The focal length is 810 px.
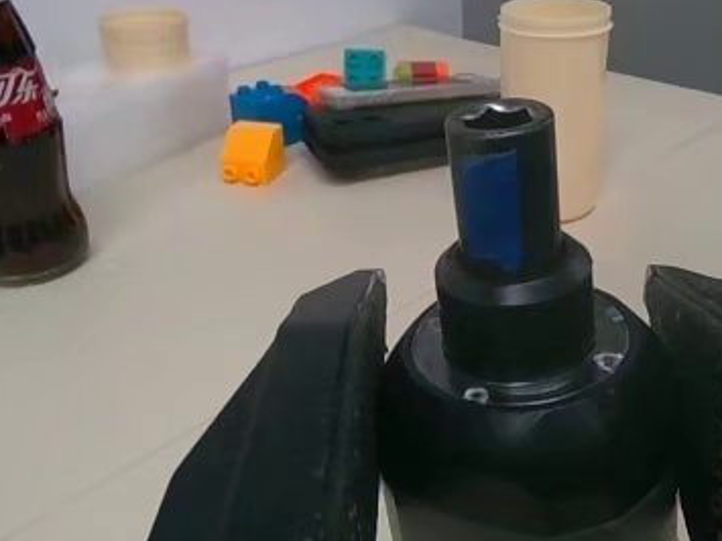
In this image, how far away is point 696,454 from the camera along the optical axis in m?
0.078

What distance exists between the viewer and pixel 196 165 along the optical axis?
0.559 metres

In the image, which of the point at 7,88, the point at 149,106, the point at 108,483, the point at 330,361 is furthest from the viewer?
the point at 149,106

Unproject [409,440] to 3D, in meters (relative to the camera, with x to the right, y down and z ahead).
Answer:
(0.005, 0.017, 0.083)

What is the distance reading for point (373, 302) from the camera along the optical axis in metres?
0.090

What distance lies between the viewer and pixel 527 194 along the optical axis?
0.246 ft

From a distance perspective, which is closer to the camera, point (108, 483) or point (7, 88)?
point (108, 483)

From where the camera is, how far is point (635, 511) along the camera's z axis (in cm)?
7.8

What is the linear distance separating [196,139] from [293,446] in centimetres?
54.5

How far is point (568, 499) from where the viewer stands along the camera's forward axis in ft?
0.249

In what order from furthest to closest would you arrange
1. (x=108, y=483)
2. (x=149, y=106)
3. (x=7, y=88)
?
(x=149, y=106) > (x=7, y=88) > (x=108, y=483)

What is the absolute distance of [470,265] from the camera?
80mm

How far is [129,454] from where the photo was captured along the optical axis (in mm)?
311

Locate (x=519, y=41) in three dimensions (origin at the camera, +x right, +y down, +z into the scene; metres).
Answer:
(0.084, -0.121, 0.413)

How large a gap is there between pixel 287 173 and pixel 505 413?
1.540 ft

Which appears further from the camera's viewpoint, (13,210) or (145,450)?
(13,210)

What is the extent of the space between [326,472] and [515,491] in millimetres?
22

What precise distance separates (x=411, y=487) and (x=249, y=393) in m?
0.022

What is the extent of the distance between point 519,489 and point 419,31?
82.9 centimetres

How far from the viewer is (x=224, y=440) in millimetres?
70

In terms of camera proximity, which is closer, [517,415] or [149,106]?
[517,415]

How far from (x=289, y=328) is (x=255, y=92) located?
50.3 centimetres

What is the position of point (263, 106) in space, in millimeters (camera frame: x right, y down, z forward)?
(-65, -112, 553)
